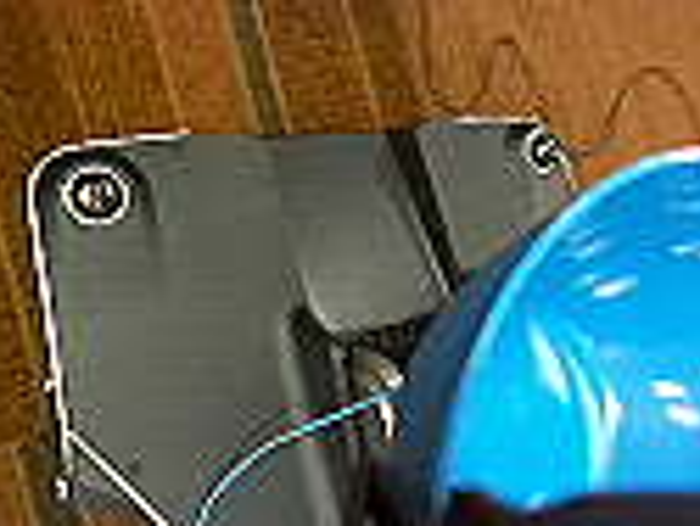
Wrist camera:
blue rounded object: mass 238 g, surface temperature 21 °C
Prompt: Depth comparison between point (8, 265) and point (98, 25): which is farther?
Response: point (98, 25)

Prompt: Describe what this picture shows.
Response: A dark grey plate-like part with round fasteners at its corners sits over a brown wooden surface, next to a shiny blue rounded object and a thin, pale blue curved line.

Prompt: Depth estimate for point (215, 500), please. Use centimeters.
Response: approximately 41.6 cm

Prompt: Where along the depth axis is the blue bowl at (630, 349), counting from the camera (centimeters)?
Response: approximately 18.3 cm

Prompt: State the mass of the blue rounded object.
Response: 238 g

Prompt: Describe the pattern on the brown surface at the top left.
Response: wood grain with straight plank-like lines

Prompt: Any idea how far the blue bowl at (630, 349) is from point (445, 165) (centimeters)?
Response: approximately 46.0 cm

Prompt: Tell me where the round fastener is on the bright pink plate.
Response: The plate is dark grey, not pink, and it has a round fastener at its upper left corner.

